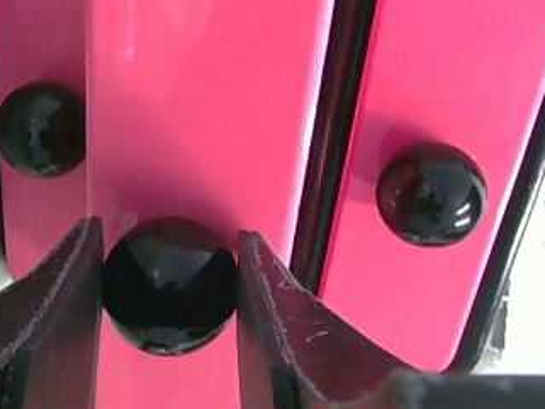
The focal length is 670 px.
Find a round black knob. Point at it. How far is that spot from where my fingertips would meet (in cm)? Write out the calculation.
Where the fingertips would meet: pixel (176, 243), depth ~ 14.9 cm
Round black knob: pixel (168, 279), depth ~ 13.7 cm
Forward = object depth - fingertip depth = 13.7 - 14.9 = -1.2 cm
Right of the fingertips ~ -0.1 cm
Down from the fingertips ~ 0.6 cm
Straight-line distance = sqrt(forward**2 + right**2 + down**2) = sqrt((-1.2)**2 + (-0.1)**2 + 0.6**2) = 1.3 cm
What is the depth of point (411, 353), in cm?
22.4
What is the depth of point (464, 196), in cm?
18.4
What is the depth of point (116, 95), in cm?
14.0
